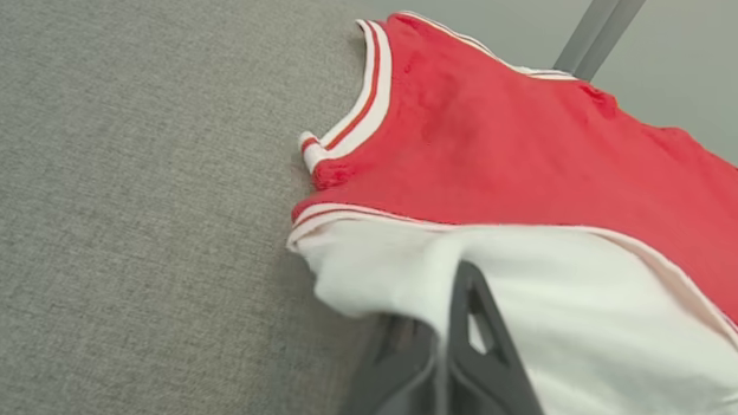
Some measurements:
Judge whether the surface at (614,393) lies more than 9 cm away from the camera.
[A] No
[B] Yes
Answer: [B] Yes
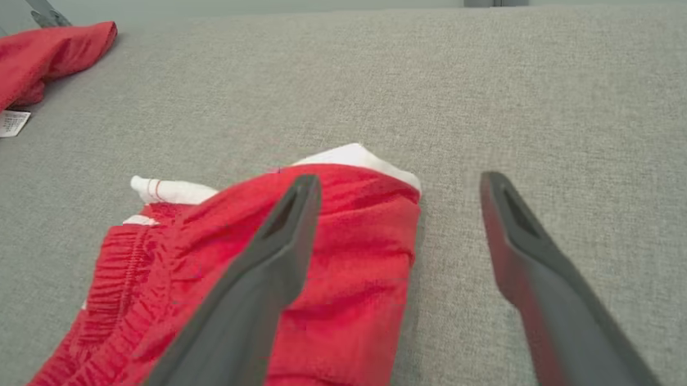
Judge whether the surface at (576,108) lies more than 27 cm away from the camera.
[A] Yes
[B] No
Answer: [B] No
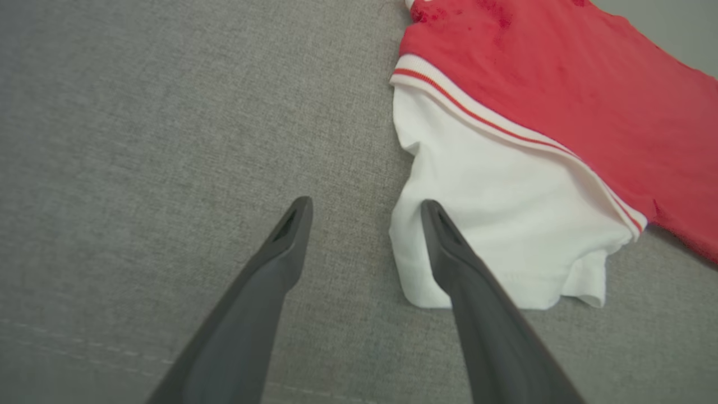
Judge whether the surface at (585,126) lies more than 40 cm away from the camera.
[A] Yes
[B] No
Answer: [B] No
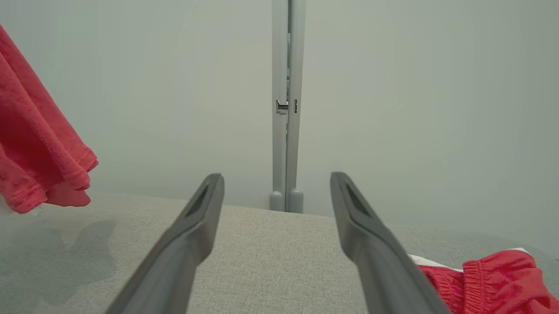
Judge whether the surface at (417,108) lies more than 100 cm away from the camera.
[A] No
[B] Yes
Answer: [A] No
